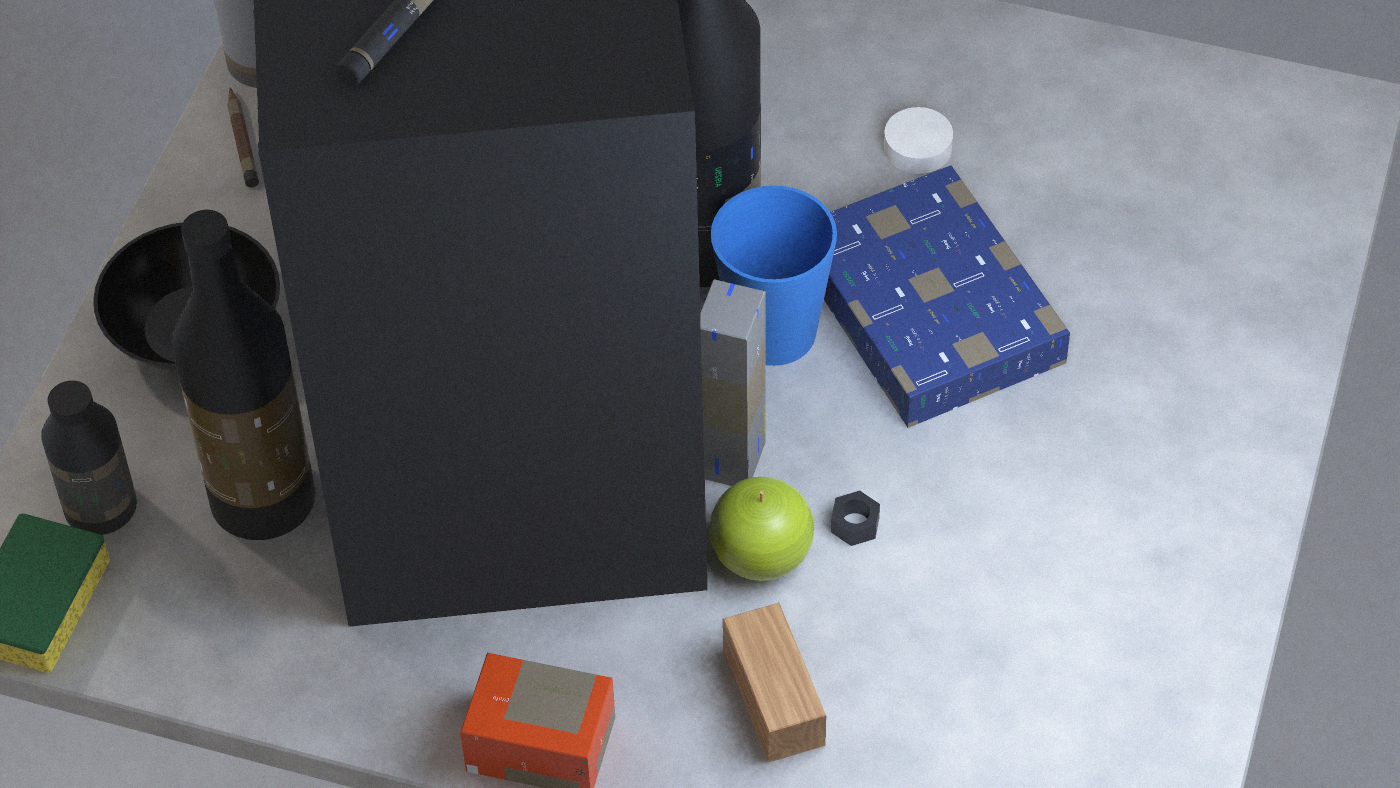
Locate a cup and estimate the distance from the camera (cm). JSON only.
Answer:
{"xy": [778, 250], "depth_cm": 238.9}

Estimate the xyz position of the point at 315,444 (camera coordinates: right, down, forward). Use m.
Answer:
(-0.247, 0.032, 2.089)

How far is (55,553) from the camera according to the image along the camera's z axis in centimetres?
226.5

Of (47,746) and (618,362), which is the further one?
(47,746)

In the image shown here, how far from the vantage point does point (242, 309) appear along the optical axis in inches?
84.21

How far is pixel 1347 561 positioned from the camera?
10.619 feet

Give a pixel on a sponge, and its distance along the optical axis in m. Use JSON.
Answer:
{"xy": [45, 588], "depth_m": 2.247}

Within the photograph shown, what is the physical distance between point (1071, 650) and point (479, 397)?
0.466 meters

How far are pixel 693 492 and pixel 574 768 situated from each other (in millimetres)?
200

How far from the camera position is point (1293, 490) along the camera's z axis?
2.317m

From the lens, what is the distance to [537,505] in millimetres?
2170

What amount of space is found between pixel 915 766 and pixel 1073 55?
2.181ft

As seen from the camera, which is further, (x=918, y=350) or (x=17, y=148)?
(x=17, y=148)

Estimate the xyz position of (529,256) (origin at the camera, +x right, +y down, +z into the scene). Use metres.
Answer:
(-0.103, -0.083, 1.962)

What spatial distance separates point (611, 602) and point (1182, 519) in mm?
410

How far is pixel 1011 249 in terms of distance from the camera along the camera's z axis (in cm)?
245.5

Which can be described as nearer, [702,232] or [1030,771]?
[1030,771]

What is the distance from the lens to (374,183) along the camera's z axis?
1.893 meters

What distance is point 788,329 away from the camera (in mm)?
2351
